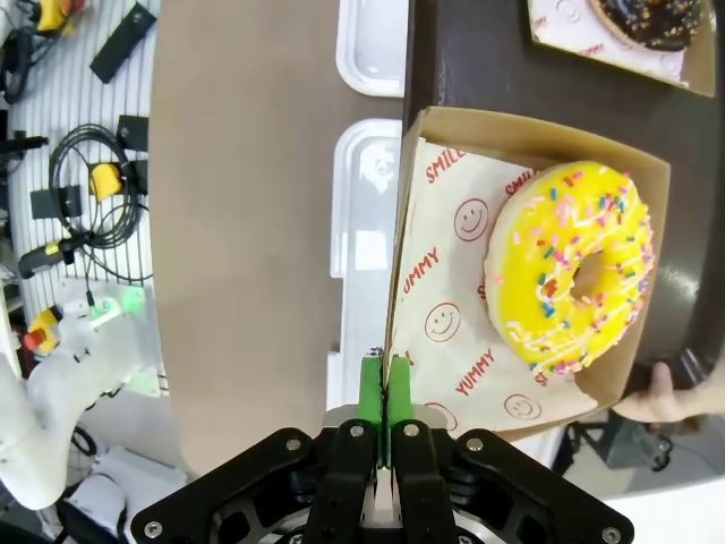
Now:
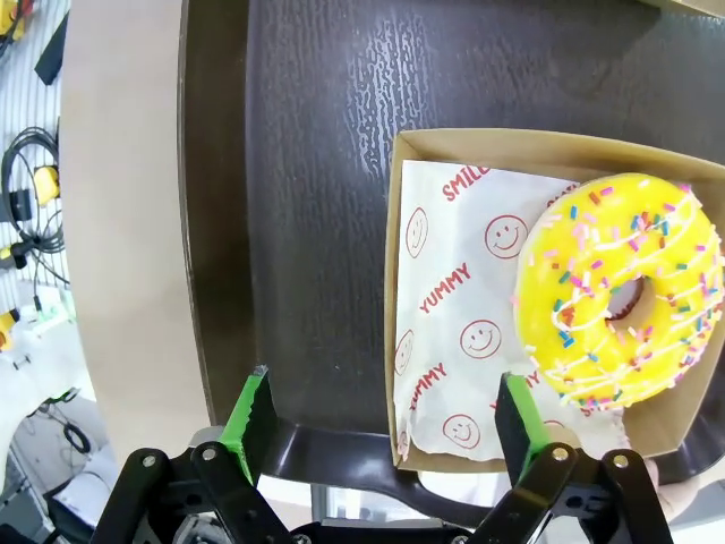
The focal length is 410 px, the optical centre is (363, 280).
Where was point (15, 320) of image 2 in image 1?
[56, 317]
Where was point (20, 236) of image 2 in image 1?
[69, 232]
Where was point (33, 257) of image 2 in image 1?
[82, 253]
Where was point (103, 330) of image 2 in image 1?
[187, 318]
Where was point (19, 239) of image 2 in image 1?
[68, 235]
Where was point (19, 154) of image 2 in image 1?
[73, 151]
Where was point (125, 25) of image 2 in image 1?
[226, 34]
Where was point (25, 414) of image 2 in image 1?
[85, 406]
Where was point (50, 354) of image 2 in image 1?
[108, 347]
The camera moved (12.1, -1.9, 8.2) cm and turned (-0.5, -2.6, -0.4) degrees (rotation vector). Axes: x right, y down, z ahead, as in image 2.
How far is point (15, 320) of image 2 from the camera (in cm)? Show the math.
Same point in image 1: (56, 317)
Lens distortion: too large to triangulate
Estimated depth ~ 66.3 cm
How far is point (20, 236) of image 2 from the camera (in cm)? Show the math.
Same point in image 1: (69, 232)
Lens distortion: too large to triangulate
Estimated depth ~ 58.7 cm
